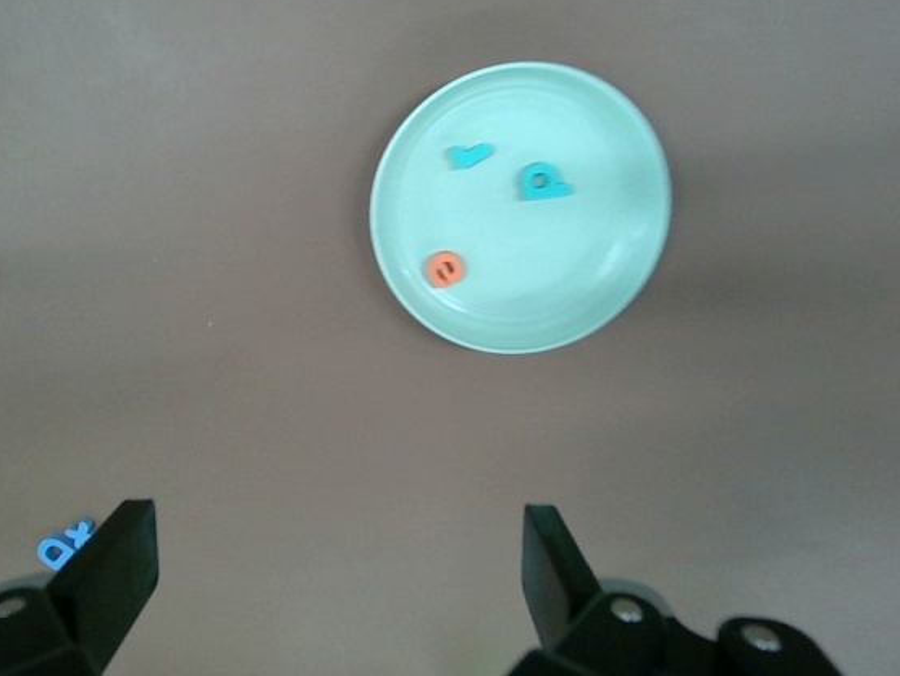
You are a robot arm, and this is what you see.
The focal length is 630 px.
check: width of the green plate < 0.08 m? Answer yes or no. -> no
